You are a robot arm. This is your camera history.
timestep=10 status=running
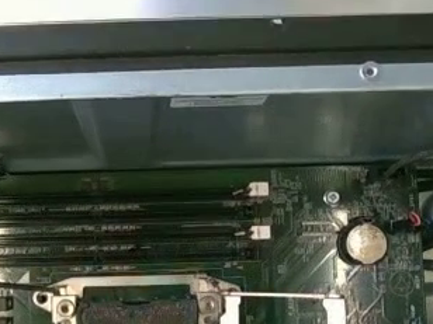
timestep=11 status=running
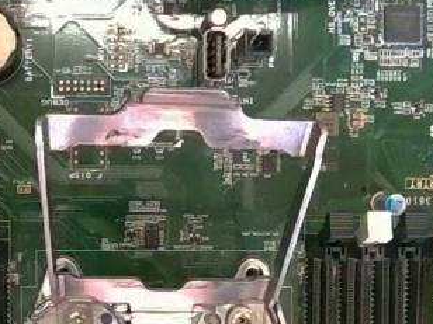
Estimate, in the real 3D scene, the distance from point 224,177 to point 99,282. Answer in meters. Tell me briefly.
Around 0.048 m.

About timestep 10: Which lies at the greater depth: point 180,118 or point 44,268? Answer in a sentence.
Point 44,268 is deeper.

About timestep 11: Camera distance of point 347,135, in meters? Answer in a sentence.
I'd estimate 0.174 m.

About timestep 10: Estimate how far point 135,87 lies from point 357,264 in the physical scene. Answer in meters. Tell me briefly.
Estimated: 0.189 m.

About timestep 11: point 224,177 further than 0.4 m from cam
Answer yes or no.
No

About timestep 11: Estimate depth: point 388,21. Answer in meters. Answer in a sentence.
Its depth is about 0.179 m.

